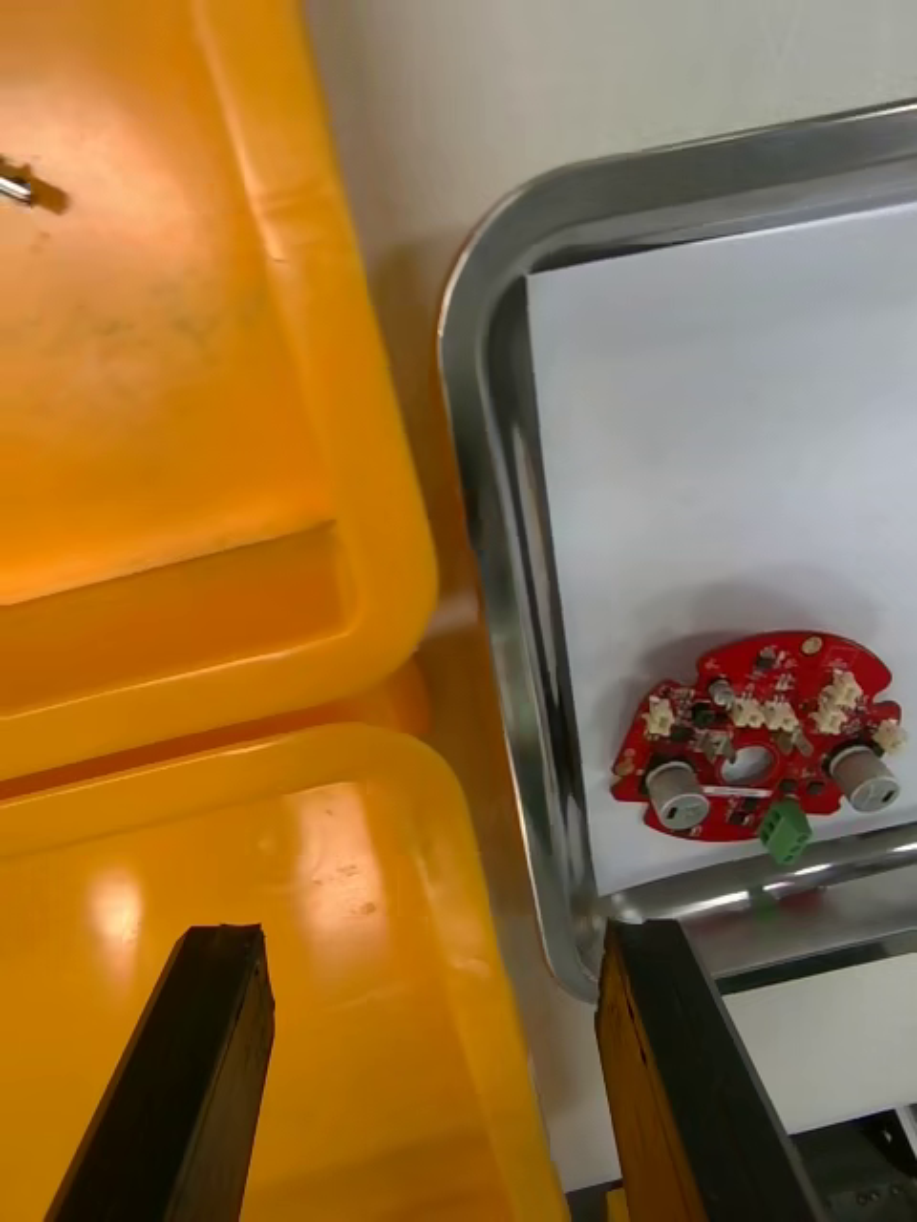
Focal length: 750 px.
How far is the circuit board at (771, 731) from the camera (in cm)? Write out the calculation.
True size: about 8.8 cm
Opposite edges: (613, 779), (878, 699)
Apparent size = sqrt((878 - 613)^2 + (779 - 699)^2) = 277 px
Distance from the camera = focal length * true size / apparent size = 750 * 8.8 / 277 = 23.8 cm
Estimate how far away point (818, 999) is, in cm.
31.1
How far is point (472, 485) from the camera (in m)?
0.191
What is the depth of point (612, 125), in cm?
18.6
